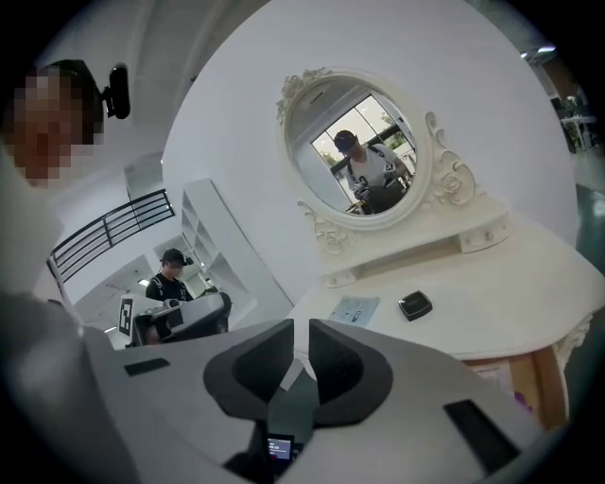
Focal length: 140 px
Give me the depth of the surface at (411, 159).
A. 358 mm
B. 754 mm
A.
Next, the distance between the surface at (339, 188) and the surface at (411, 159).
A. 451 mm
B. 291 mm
B.
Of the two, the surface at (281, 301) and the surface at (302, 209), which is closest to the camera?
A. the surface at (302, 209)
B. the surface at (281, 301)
A.
